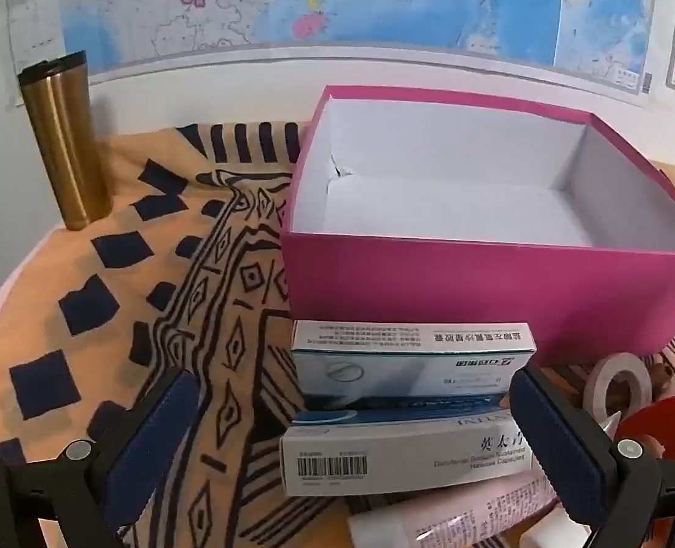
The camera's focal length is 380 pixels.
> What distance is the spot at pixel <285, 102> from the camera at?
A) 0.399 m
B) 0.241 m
A
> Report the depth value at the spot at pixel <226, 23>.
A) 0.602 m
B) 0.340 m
B
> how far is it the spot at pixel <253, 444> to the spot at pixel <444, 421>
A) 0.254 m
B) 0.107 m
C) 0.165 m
B
